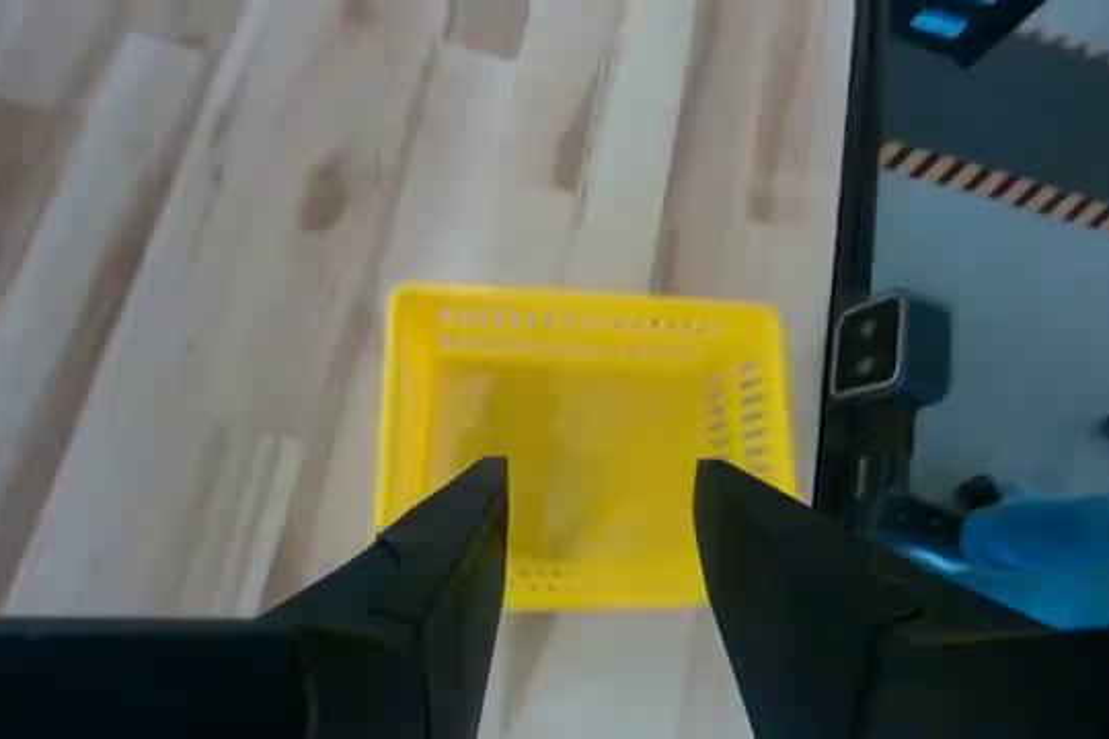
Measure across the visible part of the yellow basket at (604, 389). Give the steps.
Actual size ≈ 15.0 cm
Edge pixels: (380, 440), (790, 465)
Apparent size = √((790 − 380)² + (465 − 440)²) = 411 px
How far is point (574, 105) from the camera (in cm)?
34.2
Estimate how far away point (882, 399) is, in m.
0.28
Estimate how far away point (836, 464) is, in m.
0.31
